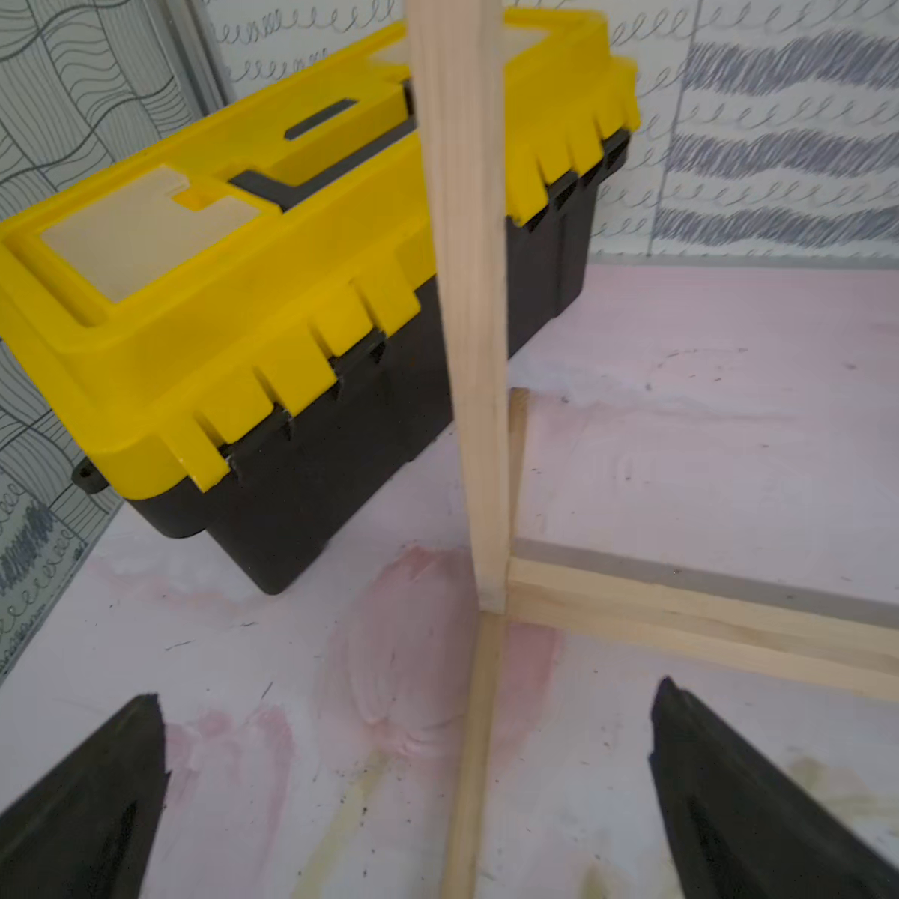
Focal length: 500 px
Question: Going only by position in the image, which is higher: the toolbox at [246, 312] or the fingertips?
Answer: The toolbox at [246, 312].

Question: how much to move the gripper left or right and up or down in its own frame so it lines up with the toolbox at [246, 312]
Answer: 6.0 centimeters to the left, 4.3 centimeters up.

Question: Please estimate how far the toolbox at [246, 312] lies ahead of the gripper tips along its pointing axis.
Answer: 12.2 centimeters.

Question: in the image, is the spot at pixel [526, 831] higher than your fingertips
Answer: No.

